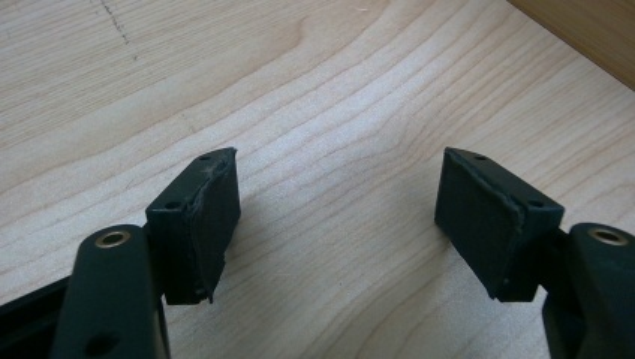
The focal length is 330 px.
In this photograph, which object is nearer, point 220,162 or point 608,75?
point 220,162

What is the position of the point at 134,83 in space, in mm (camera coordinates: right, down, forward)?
(-72, -38, 127)

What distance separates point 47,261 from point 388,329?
102mm

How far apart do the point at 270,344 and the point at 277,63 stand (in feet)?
0.337

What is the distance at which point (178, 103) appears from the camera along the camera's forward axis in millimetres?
122

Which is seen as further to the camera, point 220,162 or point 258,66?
point 258,66

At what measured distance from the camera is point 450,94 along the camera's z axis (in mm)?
127

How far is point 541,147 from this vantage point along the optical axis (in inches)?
4.60

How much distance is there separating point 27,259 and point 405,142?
0.126 metres

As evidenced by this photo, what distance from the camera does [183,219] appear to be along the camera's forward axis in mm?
62

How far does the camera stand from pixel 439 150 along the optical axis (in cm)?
11.6

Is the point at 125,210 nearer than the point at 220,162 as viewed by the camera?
No

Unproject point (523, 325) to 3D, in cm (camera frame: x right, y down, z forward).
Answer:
(5.9, 4.1, 9.1)

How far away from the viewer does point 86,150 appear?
0.371 feet

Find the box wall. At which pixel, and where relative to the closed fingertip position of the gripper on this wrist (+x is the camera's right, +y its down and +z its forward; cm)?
[592,29], offset (10.0, -6.7, 1.7)

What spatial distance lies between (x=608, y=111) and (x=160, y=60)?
179mm

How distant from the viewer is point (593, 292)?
43 mm

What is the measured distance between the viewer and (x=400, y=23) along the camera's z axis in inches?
5.69
